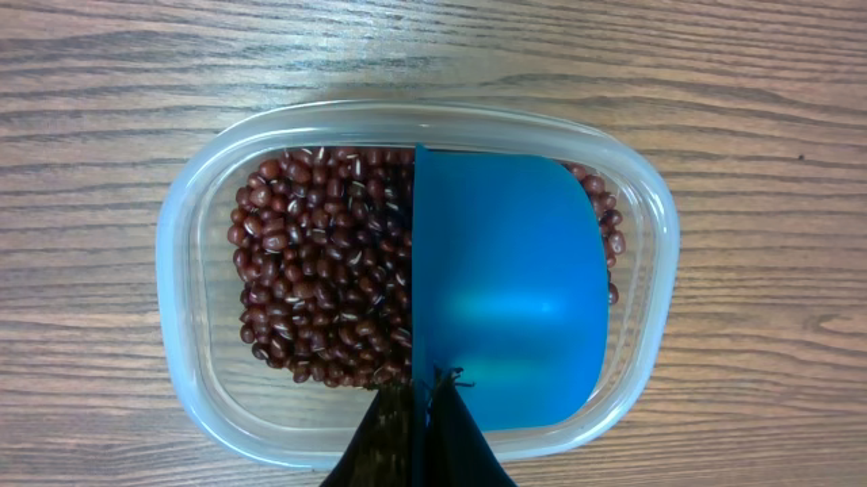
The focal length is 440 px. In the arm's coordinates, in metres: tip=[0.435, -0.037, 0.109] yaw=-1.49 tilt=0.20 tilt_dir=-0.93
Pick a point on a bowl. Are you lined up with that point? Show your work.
Bowl: pixel (245, 392)
Where the gripper would land: (388, 239)
Error right in the image ≈ -0.073 m
Error up in the image ≈ -0.077 m
Image right, in the arm's axes = (cos(yaw), sin(yaw)) = (cos(-1.49), sin(-1.49)) = (0.081, -0.997)
Image up, in the arm's axes = (-sin(yaw), cos(yaw)) = (0.997, 0.081)
Move = error right × image right + error up × image up = -0.073 × (0.081, -0.997) + (-0.077) × (0.997, 0.081) = (-0.083, 0.067) m
Goal = tip + move = (0.435, -0.037) + (-0.083, 0.067) = (0.352, 0.030) m
Distance to move = √((-0.083)² + 0.067²) = 0.107 m
Lined up (within 0.02 m)? 0.107 ≥ 0.02, so no
